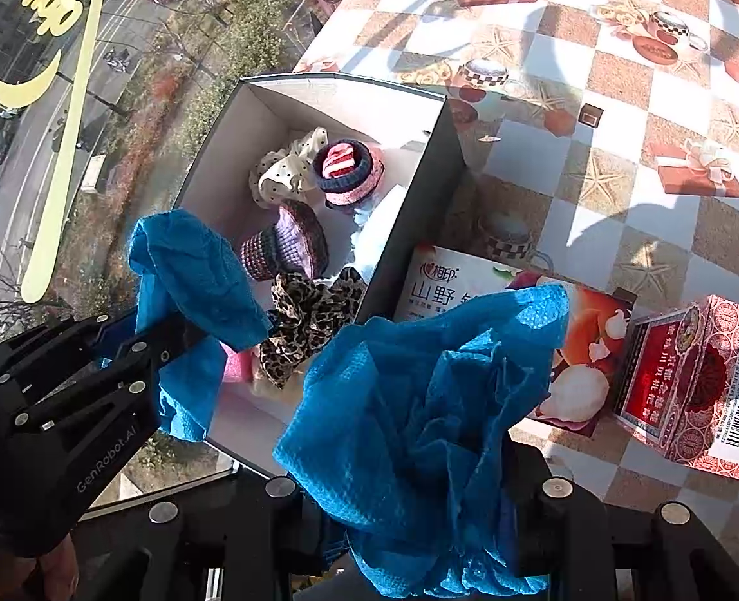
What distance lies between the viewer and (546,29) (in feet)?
1.049

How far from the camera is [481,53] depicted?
341 mm

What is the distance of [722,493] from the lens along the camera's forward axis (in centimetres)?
20.4

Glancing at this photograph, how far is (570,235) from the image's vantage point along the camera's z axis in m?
0.290

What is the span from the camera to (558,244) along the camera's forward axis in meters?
0.292

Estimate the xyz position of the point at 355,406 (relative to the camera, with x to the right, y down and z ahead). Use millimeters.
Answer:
(-3, 23, 84)

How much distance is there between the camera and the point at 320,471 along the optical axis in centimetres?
7.6

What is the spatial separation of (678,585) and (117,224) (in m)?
2.052

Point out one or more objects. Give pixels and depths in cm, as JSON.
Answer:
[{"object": "leopard scrunchie", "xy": [313, 314], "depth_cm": 27.8}, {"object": "checkered table", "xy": [640, 83], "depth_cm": 27.8}, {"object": "red patterned box", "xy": [719, 378], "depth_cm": 11.8}, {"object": "flat printed carton", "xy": [582, 346], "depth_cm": 21.7}]

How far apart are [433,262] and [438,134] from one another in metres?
0.087

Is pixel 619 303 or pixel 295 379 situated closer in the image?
pixel 619 303

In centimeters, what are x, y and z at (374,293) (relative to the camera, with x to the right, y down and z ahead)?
(0.3, -0.4, 24.3)

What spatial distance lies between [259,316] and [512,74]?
339 millimetres

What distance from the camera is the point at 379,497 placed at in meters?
0.077

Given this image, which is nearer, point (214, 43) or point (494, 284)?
point (494, 284)

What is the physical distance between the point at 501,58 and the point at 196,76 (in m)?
1.792

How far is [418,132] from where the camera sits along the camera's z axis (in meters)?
0.311
